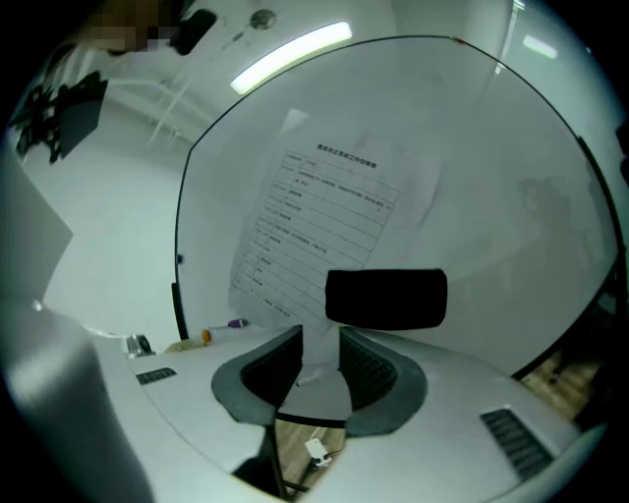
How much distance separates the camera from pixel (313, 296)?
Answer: Around 17.7 cm.
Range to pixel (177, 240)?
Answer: Around 36.7 cm.
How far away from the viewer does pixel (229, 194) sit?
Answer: Around 26.9 cm.
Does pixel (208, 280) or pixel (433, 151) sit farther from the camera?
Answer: Pixel (208, 280).
